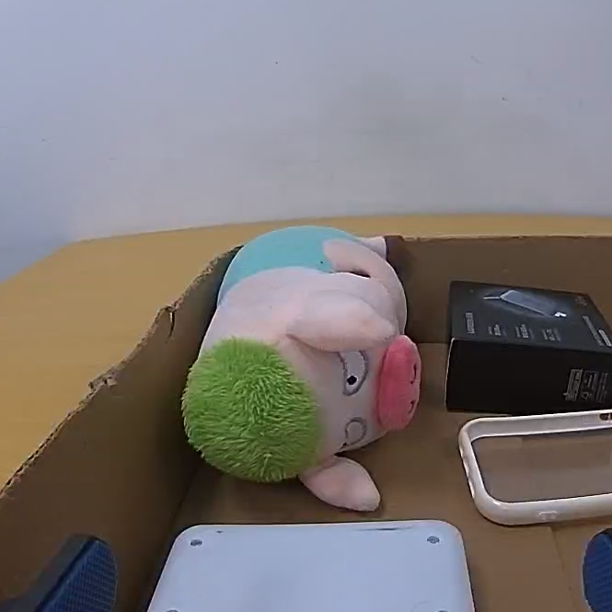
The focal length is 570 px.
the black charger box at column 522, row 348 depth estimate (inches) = 12
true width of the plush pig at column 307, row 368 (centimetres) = 10
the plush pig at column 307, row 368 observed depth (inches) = 9
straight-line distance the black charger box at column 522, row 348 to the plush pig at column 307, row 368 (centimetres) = 13
